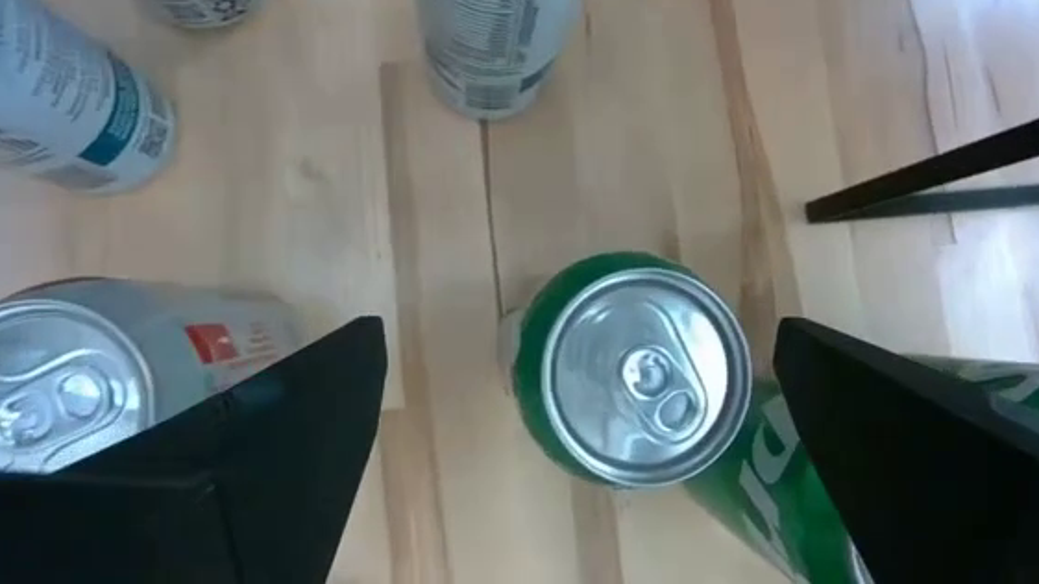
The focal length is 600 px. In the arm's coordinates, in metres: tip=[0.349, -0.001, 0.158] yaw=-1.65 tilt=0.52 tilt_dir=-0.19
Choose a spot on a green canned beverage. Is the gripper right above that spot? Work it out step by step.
Green canned beverage: at (623, 346)
Where the gripper would land: (571, 345)
Error right in the picture ≈ 0.013 m
Error up in the picture ≈ 0.000 m
Picture right, in the arm's axes = (cos(yaw), sin(yaw)) = (cos(-1.65), sin(-1.65)) = (-0.079, -0.997)
Picture up, in the arm's axes = (-sin(yaw), cos(yaw)) = (0.997, -0.079)
Move = error right × picture right + error up × picture up = 0.013 × (-0.079, -0.997) + 0.000 × (0.997, -0.079) = (-0.001, -0.013) m
Goal = tip + move = (0.349, -0.001) + (-0.001, -0.013) = (0.348, -0.014) m
Distance to move = √((-0.001)² + (-0.013)²) = 0.013 m
Lined up (within 0.02 m)? 0.013 < 0.02, so yes
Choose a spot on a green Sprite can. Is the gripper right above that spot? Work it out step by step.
Green Sprite can: at (762, 492)
Where the gripper would land: (571, 345)
Error right in the picture ≈ 0.064 m
Error up in the picture ≈ -0.045 m
Picture right, in the arm's axes = (cos(yaw), sin(yaw)) = (cos(-1.65), sin(-1.65)) = (-0.079, -0.997)
Picture up, in the arm's axes = (-sin(yaw), cos(yaw)) = (0.997, -0.079)
Move = error right × picture right + error up × picture up = 0.064 × (-0.079, -0.997) + (-0.045) × (0.997, -0.079) = (-0.050, -0.060) m
Goal = tip + move = (0.349, -0.001) + (-0.050, -0.060) = (0.299, -0.061) m
Distance to move = √((-0.050)² + (-0.060)²) = 0.078 m
Lined up (within 0.02 m)? 0.078 ≥ 0.02, so no
